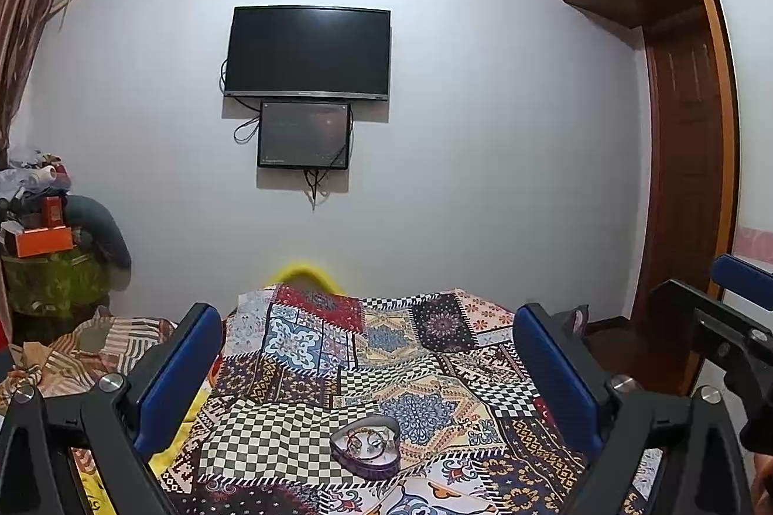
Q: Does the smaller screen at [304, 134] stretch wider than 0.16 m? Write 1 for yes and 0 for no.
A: 1
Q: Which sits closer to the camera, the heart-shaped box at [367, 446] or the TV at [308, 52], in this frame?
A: The heart-shaped box is closest.
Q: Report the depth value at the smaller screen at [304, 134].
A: Estimated at 150.9 cm.
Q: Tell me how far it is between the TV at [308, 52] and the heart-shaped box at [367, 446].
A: The distance is about 148.2 cm.
